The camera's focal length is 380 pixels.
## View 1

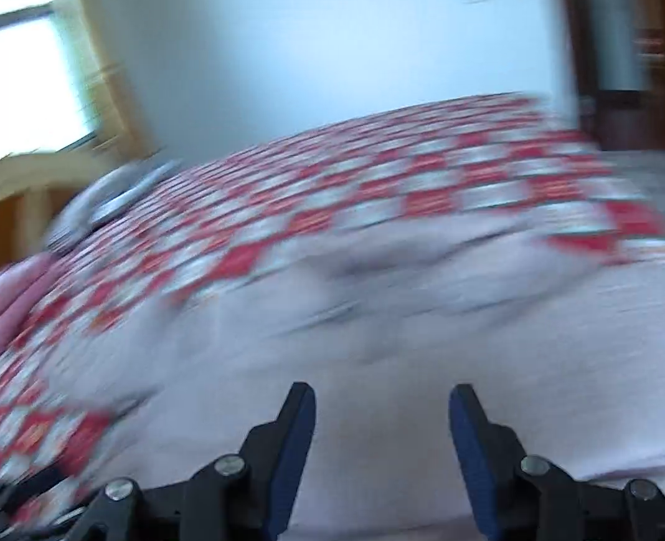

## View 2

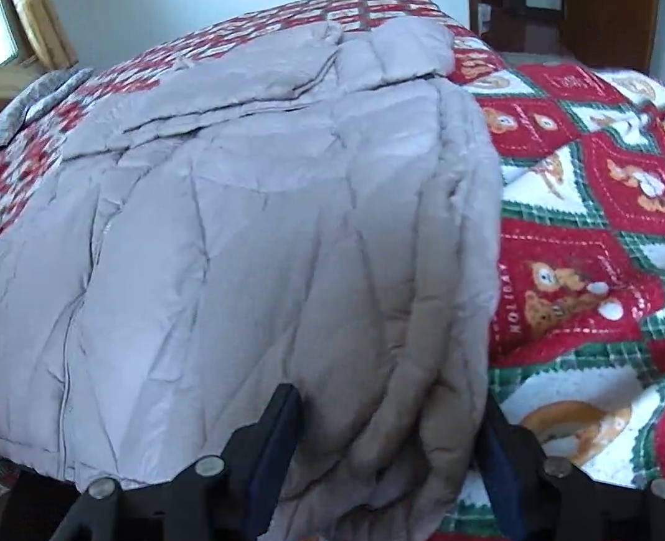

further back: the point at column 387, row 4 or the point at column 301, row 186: the point at column 387, row 4
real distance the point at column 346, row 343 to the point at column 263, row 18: 122.1 centimetres
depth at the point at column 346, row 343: 11.9 centimetres
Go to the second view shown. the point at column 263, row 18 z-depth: 100.4 centimetres
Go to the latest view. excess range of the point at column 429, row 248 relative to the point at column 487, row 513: 3.8 centimetres
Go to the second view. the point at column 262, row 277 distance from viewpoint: 15.7 centimetres
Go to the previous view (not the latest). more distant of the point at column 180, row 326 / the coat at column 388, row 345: the point at column 180, row 326
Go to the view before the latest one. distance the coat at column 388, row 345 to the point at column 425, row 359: 4.0 centimetres
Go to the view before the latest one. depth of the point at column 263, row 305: 41.1 centimetres
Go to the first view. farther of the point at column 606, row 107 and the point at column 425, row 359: the point at column 606, row 107
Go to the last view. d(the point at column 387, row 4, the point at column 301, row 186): 81.9 centimetres
